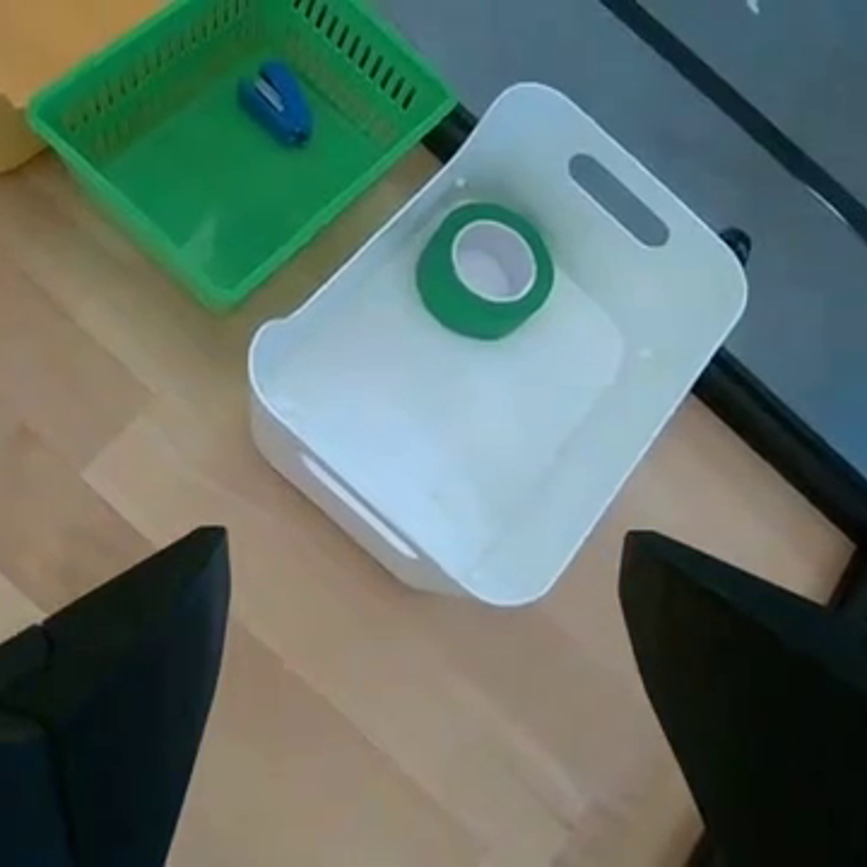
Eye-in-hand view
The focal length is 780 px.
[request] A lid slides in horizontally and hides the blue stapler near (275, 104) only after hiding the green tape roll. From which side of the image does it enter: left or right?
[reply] right
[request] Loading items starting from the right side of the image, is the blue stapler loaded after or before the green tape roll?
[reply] after
